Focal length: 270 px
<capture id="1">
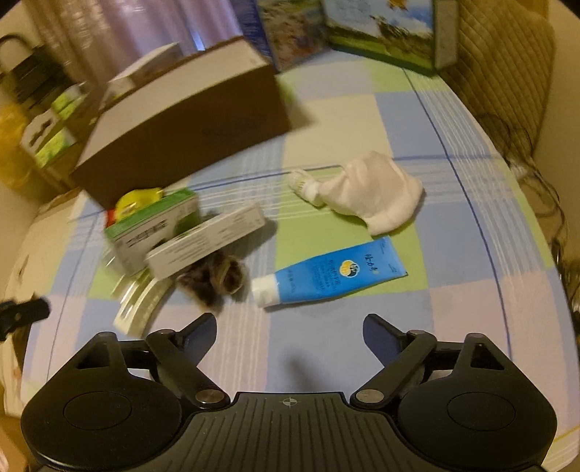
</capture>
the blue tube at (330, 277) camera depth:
9.6 inches
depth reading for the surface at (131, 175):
14.1 inches
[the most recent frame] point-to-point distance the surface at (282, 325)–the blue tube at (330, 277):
2.5 inches
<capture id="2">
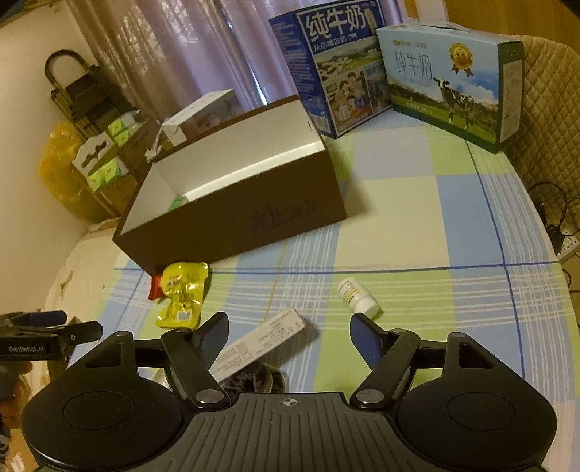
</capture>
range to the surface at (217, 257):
16.2 inches
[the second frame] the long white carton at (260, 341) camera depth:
10.2 inches
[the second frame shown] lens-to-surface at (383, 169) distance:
17.1 inches
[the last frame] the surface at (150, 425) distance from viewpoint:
1.6 inches
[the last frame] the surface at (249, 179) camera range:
12.6 inches
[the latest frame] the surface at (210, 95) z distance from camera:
26.6 inches
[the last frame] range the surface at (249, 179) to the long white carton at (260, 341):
7.2 inches
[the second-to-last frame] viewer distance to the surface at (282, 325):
9.5 inches
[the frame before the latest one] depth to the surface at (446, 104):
14.2 inches
